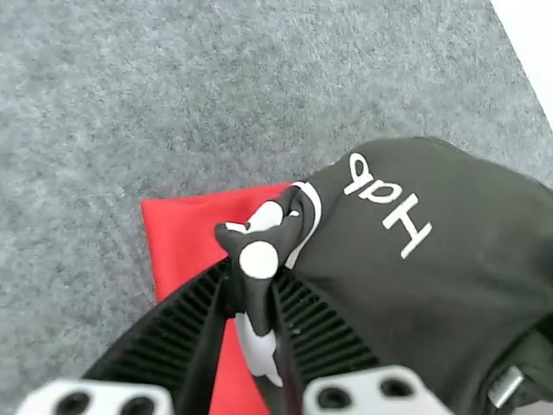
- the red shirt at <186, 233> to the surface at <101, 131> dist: 8 cm
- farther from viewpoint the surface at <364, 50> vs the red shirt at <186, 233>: the surface at <364, 50>
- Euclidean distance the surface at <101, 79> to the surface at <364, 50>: 19 cm
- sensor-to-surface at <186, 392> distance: 8 cm
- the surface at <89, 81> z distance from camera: 23 cm
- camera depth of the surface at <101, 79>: 24 cm
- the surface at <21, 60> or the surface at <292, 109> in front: the surface at <21, 60>
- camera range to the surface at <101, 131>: 23 cm
